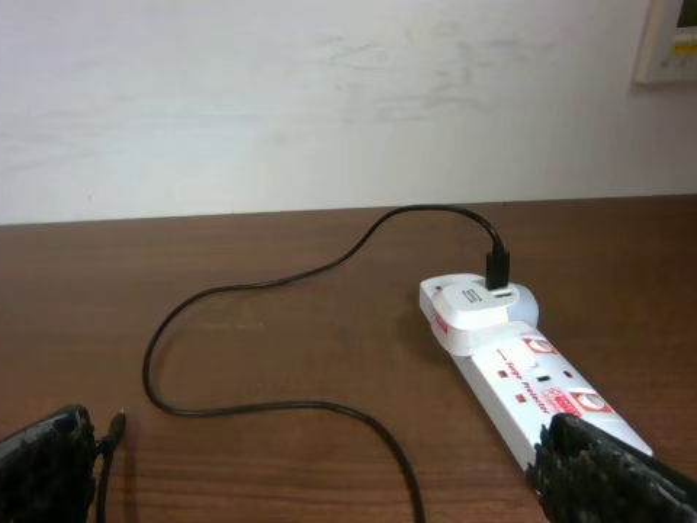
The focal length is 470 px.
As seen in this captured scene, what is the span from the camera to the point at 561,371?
313mm

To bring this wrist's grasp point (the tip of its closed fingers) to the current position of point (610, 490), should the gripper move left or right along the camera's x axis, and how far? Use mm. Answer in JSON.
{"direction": "right", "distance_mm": 47}

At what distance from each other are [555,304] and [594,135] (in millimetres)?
277

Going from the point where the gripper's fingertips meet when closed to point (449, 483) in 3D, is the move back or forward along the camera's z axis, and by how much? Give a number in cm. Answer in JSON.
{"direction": "forward", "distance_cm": 17.7}

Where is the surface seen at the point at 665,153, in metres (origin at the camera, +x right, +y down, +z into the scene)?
(0.389, -0.133, 0.596)

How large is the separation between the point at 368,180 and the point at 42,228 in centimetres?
44.9

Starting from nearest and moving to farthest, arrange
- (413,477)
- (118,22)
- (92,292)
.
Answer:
(413,477), (92,292), (118,22)

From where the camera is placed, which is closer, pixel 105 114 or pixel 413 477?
pixel 413 477

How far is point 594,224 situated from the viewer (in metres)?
0.556

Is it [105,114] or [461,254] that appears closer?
[461,254]

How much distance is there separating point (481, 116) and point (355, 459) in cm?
43.9

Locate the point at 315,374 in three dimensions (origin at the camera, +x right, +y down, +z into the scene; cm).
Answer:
(-2.5, 8.5, 35.5)

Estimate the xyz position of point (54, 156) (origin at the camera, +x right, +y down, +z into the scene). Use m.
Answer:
(-0.382, -0.137, 0.588)

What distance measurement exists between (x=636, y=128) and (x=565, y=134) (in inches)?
3.25

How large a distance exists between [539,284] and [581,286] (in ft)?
0.118

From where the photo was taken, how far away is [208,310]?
43.5cm

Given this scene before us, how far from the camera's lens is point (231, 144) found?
1.919 ft

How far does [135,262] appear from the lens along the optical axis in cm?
52.4

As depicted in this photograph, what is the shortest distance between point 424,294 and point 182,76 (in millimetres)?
386

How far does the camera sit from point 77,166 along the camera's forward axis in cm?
59.5

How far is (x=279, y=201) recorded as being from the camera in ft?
2.045

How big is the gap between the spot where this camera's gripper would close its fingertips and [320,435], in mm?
224

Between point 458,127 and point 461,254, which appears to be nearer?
point 461,254

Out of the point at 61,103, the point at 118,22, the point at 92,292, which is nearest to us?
the point at 92,292

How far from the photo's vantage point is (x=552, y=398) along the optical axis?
0.291 metres

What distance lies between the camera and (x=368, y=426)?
31.0 centimetres

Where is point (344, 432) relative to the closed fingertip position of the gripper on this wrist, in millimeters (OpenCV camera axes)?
(3, 76, 211)
